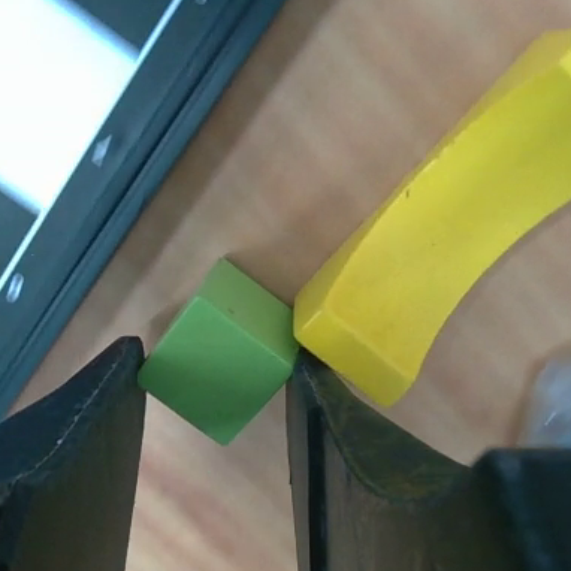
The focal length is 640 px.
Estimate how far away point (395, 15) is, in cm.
13.0
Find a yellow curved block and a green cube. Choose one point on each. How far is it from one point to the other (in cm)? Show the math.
Yellow curved block: at (480, 211), depth ≈ 12.0 cm
Green cube: at (218, 368), depth ≈ 13.0 cm
Difference across the image ≈ 5.8 cm
Depth difference = 13.0 - 12.0 = 1.0 cm
Total distance = √(difference across the image² + depth difference²) = √(5.8² + 1.0²) = 5.9 cm
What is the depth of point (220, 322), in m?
0.13
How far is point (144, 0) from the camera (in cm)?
11.5
